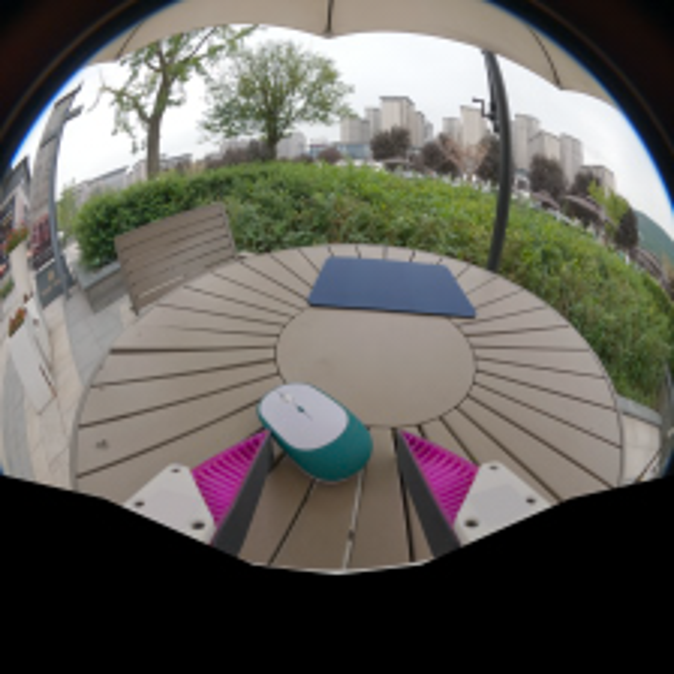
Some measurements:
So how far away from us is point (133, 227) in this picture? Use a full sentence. As far as I can tell, point (133, 227) is 211.8 cm from the camera.
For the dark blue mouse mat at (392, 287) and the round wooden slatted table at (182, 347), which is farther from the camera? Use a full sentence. Comparing the dark blue mouse mat at (392, 287) with the round wooden slatted table at (182, 347), the object at greater depth is the dark blue mouse mat.
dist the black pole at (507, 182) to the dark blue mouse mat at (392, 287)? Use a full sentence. The distance from the black pole at (507, 182) to the dark blue mouse mat at (392, 287) is 67.7 cm.
